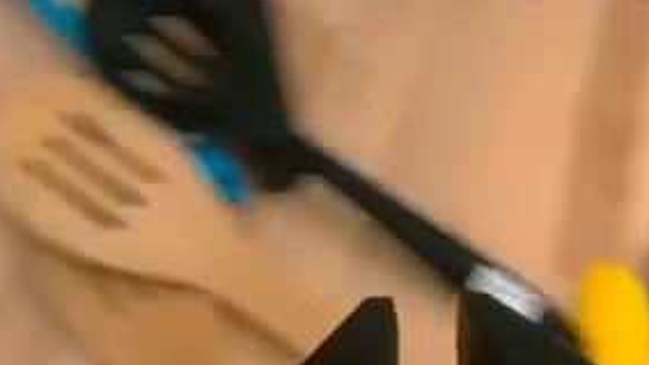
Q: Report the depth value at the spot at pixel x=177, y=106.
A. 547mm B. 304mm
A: B.
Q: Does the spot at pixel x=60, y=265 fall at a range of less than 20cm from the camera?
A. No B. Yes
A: A.
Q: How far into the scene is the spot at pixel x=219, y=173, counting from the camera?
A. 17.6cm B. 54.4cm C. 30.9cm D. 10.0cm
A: C.
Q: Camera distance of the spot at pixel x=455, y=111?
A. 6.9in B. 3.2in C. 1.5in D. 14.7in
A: D.
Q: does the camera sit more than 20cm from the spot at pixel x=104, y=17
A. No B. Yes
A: B.
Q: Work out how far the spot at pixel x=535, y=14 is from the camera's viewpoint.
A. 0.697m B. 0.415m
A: B.
